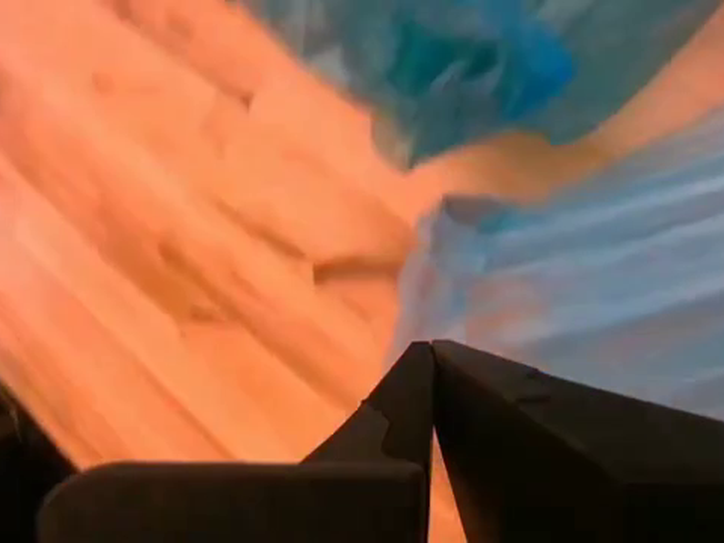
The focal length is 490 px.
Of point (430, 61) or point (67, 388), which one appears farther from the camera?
point (67, 388)

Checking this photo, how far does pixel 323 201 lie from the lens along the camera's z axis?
0.317 meters

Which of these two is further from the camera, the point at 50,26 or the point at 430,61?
the point at 50,26

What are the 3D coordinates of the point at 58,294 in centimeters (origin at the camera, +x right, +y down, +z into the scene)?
(-26.7, 2.1, 43.8)

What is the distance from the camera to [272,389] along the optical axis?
1.155ft

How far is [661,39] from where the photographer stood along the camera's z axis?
22.8cm

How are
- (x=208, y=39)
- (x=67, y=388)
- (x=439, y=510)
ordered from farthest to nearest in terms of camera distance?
(x=67, y=388), (x=208, y=39), (x=439, y=510)

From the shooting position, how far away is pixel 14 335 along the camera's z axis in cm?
47.2

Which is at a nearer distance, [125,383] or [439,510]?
[439,510]

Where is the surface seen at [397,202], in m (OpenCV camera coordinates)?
(0.022, -0.041, 0.296)

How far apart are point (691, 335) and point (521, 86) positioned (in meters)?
0.155

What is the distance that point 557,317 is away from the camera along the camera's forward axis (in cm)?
26.2

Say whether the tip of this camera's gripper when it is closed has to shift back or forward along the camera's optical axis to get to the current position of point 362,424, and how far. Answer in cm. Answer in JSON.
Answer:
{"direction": "back", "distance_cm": 4.2}

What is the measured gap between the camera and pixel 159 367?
0.397 meters

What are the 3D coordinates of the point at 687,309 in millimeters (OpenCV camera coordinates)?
(162, 19, 235)

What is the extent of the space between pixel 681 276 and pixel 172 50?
35.7cm

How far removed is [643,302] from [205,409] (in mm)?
312

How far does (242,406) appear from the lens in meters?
0.365

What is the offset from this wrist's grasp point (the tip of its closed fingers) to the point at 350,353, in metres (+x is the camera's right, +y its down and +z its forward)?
(-0.023, 0.034, 0.213)

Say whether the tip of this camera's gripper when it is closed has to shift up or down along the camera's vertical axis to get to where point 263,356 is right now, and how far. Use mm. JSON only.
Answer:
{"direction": "down", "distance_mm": 41}

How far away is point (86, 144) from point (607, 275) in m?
0.397

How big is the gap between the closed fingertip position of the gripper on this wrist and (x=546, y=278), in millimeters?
177

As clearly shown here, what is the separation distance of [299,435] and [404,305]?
0.127 m

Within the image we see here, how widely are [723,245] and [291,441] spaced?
0.946 feet

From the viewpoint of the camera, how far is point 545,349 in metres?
0.266

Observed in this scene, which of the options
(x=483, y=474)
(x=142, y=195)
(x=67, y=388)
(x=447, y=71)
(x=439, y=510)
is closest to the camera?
(x=483, y=474)

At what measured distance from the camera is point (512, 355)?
27.4cm
